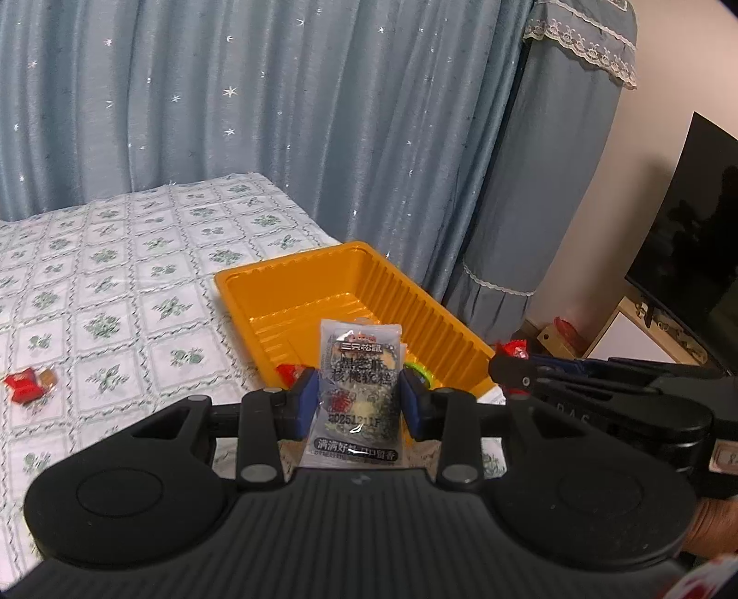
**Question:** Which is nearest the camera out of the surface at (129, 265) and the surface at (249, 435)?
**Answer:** surface at (249, 435)

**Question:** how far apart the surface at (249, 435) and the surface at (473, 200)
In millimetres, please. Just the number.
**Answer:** 1373

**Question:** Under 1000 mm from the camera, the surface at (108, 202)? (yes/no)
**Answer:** Yes.

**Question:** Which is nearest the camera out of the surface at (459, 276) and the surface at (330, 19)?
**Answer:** surface at (330, 19)

